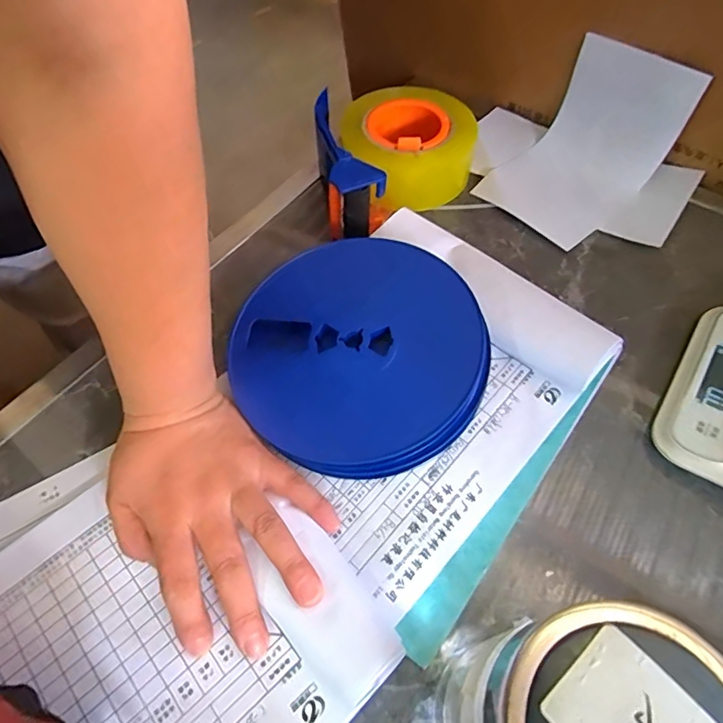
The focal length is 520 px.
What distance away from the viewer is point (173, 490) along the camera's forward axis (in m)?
0.29

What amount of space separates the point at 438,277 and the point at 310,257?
0.10 meters

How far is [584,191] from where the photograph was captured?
483 mm

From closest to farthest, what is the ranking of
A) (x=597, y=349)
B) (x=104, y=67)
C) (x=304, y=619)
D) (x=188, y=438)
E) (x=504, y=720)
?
(x=504, y=720) → (x=104, y=67) → (x=304, y=619) → (x=188, y=438) → (x=597, y=349)

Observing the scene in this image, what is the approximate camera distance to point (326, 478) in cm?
33.4

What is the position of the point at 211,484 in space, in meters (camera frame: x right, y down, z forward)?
(-0.086, 0.071, 0.297)

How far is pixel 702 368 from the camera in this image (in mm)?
363

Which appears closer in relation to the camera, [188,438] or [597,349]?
[188,438]

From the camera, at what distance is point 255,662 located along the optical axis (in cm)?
27.9

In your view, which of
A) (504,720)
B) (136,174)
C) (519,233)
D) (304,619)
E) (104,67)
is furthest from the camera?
(519,233)

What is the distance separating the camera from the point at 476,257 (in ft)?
1.35

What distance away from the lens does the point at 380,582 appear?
0.30m

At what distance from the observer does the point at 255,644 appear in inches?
10.94

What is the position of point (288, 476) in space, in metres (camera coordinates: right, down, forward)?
(-0.045, 0.070, 0.315)

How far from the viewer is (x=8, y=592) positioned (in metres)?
0.30

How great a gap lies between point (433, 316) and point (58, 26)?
260mm

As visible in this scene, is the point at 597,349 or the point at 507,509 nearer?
the point at 507,509

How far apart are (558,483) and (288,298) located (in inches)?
8.82

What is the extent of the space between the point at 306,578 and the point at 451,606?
0.285ft

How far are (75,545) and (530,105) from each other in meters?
0.55

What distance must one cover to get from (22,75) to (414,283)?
25.8 centimetres

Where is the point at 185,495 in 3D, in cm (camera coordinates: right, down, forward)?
(-9.9, 7.6, 29.0)

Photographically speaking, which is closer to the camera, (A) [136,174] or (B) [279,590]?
(A) [136,174]
